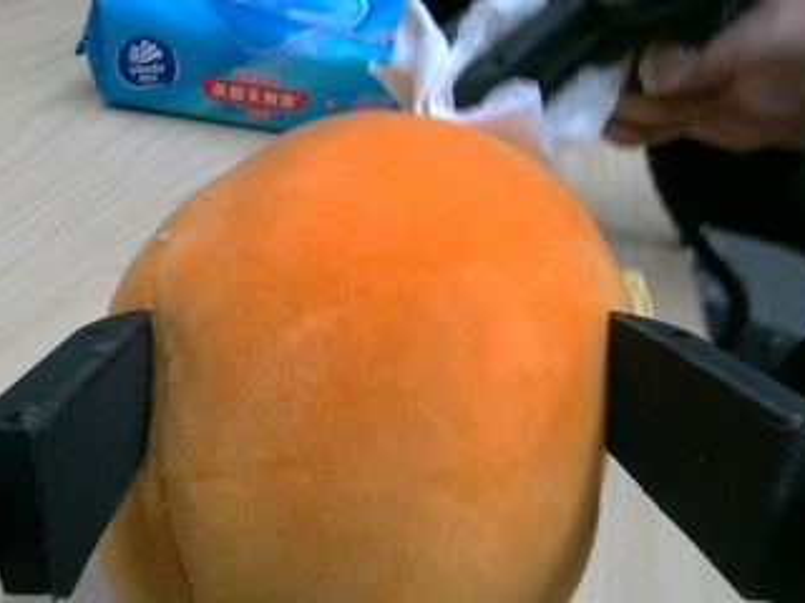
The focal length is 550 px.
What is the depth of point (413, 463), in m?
0.077
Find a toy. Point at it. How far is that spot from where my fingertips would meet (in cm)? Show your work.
Where the fingertips would meet: pixel (373, 338), depth ≈ 11.4 cm
Toy: pixel (360, 365), depth ≈ 7.9 cm
Forward = object depth − fingertip depth = 7.9 − 11.4 = -3.5 cm
Right of the fingertips ≈ -0.5 cm
Down from the fingertips ≈ 0.2 cm
Total distance = √(forward² + right² + down²) = √((-3.5)² + (-0.5)² + 0.2²) = 3.5 cm
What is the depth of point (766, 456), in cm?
6.5
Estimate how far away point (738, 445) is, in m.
0.069
